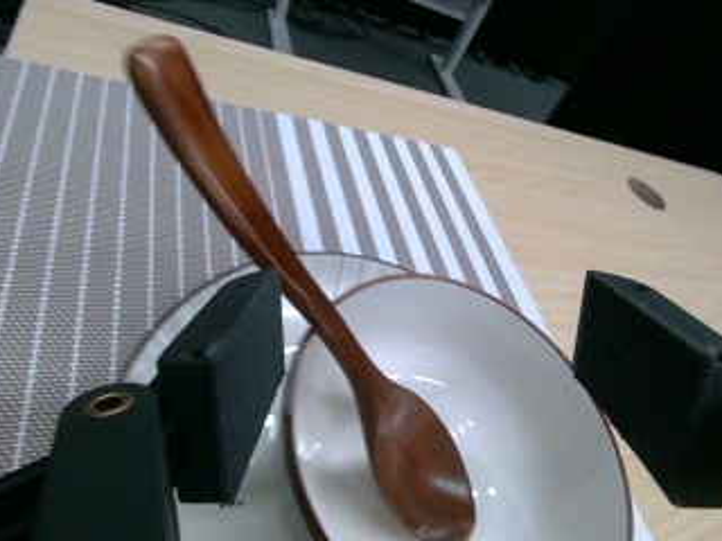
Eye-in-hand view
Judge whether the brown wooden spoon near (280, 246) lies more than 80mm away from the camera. Yes.
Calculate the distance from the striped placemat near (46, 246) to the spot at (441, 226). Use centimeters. approx 22.2cm
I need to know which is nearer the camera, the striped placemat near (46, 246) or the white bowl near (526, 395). Should be the white bowl.
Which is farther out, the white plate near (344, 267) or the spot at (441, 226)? The spot at (441, 226) is further.
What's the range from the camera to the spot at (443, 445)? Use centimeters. Somewhere near 16.4cm.
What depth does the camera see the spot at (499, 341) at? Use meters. Somewhere near 0.188m.
